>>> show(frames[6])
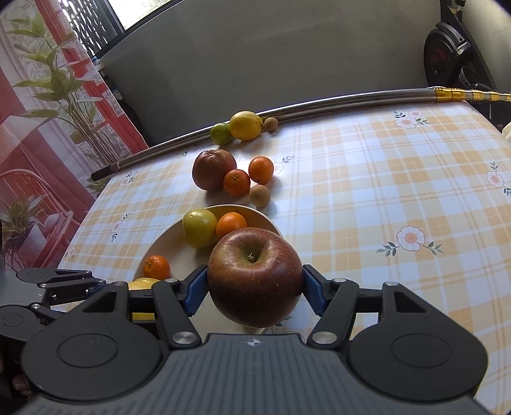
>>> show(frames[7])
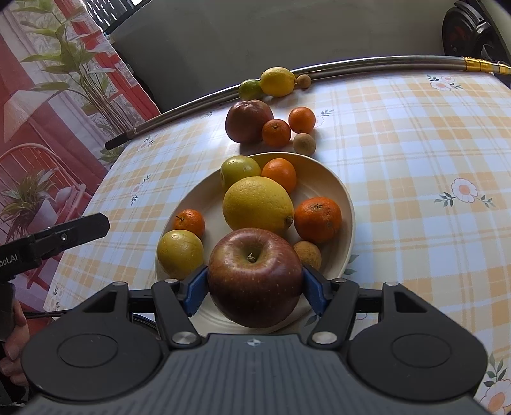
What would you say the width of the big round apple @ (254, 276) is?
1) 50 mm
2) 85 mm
1

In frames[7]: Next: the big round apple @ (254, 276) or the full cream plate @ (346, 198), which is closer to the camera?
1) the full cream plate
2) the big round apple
2

